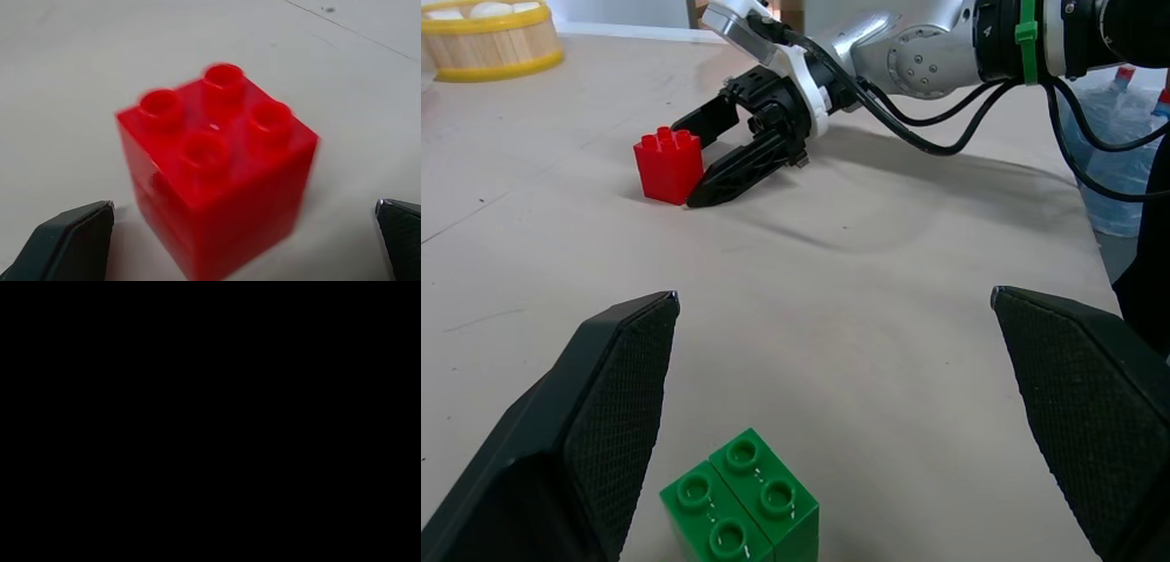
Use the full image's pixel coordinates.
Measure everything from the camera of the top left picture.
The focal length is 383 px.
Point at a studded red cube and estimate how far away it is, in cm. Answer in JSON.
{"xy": [215, 183], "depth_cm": 7.1}
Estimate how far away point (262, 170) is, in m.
0.07
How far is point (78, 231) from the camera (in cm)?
7.4
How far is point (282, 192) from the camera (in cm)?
8.2
